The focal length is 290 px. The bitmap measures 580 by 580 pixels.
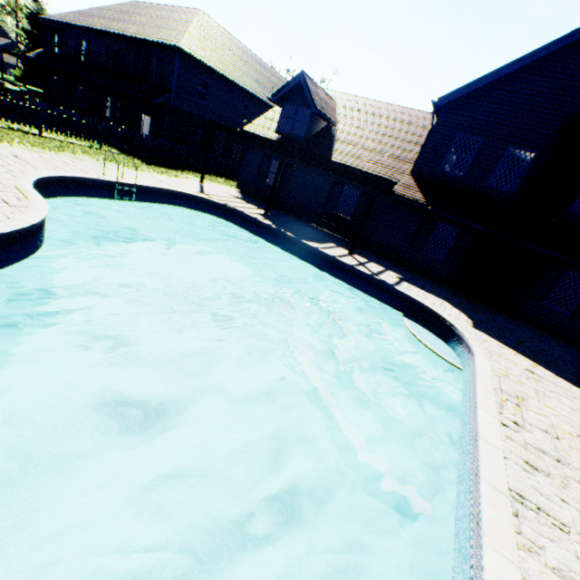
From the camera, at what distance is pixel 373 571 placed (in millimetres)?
4492

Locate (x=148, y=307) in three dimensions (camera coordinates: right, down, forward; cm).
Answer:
(-421, 52, 860)

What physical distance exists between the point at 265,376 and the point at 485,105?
13667 millimetres

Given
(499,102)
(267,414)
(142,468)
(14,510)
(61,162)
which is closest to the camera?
(14,510)

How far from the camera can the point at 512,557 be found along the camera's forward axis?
269cm

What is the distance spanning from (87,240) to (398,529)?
12.3 meters

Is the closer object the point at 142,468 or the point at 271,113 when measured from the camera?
the point at 142,468

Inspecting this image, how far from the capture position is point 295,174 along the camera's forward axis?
54.7ft

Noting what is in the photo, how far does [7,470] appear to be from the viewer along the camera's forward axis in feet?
13.4

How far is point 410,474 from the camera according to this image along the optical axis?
6059 mm

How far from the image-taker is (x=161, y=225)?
41.5 ft

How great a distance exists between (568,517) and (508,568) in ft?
5.13

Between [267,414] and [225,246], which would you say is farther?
[225,246]

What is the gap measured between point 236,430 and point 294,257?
24.2 feet

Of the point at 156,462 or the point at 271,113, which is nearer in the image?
the point at 156,462

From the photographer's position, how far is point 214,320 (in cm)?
916

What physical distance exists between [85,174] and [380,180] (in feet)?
34.4

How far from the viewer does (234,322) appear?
31.0 feet

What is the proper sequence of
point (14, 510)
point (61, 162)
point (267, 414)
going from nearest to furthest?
point (14, 510) → point (267, 414) → point (61, 162)

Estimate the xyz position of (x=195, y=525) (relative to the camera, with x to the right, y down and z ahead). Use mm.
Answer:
(-1392, 3456, 4262)

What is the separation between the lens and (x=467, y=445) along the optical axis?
456 cm

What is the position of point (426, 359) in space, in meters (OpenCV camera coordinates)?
(3.81, 1.94, 8.11)

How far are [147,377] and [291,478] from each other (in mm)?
3647
